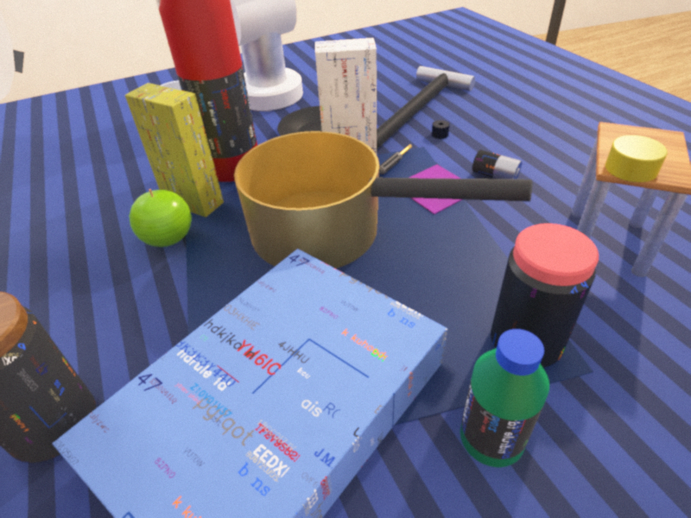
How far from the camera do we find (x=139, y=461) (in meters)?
0.365

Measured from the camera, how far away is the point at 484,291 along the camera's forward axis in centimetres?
54.7

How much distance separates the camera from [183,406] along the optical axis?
0.397 m

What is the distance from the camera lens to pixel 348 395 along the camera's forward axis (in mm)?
397

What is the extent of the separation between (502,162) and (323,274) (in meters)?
0.338

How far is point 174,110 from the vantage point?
0.567 m

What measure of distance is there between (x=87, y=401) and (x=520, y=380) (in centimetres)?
37.0

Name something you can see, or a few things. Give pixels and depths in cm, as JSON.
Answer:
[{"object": "jar", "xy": [546, 286], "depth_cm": 39.7}, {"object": "battery", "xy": [496, 166], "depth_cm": 68.8}, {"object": "box", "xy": [260, 402], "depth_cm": 39.6}, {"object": "cylinder", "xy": [636, 158], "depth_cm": 46.3}]

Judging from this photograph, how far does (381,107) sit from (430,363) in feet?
1.907

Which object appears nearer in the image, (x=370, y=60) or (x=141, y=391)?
(x=141, y=391)

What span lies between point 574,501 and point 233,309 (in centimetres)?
33.1

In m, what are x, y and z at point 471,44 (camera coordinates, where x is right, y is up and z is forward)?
(0.283, 0.483, 1.101)

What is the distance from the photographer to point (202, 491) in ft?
1.135

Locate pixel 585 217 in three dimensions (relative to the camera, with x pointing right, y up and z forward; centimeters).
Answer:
(26.1, 4.6, 53.3)

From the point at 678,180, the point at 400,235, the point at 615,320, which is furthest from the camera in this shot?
the point at 400,235

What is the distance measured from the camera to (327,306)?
1.540 feet

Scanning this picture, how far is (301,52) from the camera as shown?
3.657 feet

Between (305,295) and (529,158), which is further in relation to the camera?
(529,158)
